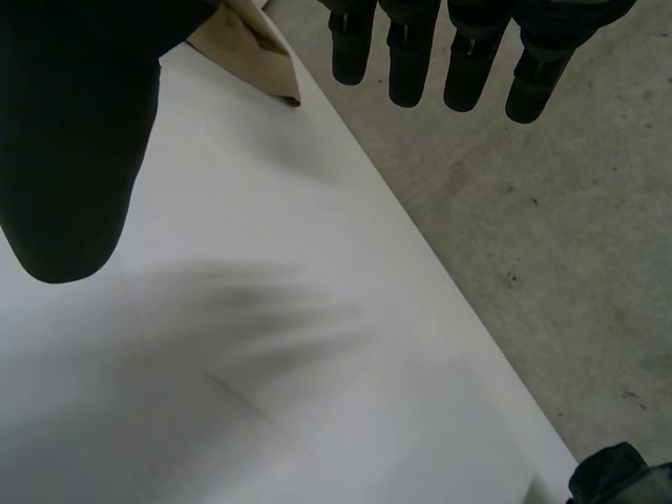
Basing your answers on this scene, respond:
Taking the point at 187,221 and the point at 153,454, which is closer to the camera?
the point at 153,454

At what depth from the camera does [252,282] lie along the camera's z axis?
0.906 ft

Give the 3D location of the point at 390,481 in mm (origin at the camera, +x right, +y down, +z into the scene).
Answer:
(35, 143, 253)

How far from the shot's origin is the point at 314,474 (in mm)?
215

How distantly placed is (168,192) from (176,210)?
1.5 centimetres

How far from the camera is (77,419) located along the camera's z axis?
15.1 cm

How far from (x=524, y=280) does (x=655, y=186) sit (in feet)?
0.659

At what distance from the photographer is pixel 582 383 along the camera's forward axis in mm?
559

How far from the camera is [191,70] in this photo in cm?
41.6

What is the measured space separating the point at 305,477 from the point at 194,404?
0.069 meters

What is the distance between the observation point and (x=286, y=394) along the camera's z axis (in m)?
0.236

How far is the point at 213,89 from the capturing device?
1.396 ft

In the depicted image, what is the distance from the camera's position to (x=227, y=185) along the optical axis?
0.331 metres

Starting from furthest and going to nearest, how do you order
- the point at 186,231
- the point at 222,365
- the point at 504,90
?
the point at 504,90 > the point at 186,231 > the point at 222,365

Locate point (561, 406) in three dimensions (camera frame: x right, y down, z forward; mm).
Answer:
(319, 221, 571)

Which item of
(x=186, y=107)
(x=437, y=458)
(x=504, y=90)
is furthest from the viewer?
(x=504, y=90)

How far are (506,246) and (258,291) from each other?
0.467 meters

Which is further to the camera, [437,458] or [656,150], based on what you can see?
[656,150]

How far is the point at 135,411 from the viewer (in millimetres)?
169

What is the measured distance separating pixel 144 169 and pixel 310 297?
146mm

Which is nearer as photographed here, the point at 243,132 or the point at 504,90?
the point at 243,132

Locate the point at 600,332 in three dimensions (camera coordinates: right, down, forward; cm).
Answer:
(36.0, 11.3, 55.1)

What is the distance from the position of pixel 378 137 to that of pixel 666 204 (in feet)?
1.438
